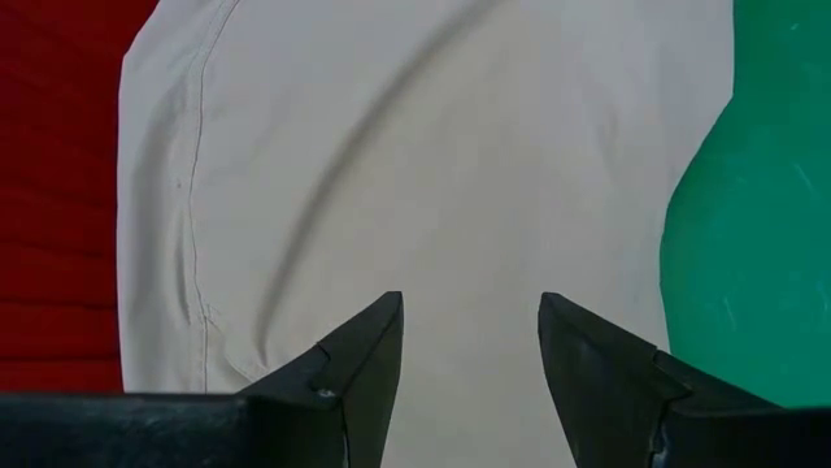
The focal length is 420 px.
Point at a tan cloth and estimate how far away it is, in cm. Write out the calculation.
Location: (429, 148)
Opposite edges: (118, 233), (660, 233)
Apparent size = 660 - 118 = 542 px
True size: about 32.9 cm
Depth = focal length * true size / apparent size = 420 * 32.9 / 542 = 25.5 cm
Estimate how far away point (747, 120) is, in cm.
22.2
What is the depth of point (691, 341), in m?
0.21
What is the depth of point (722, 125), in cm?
22.6
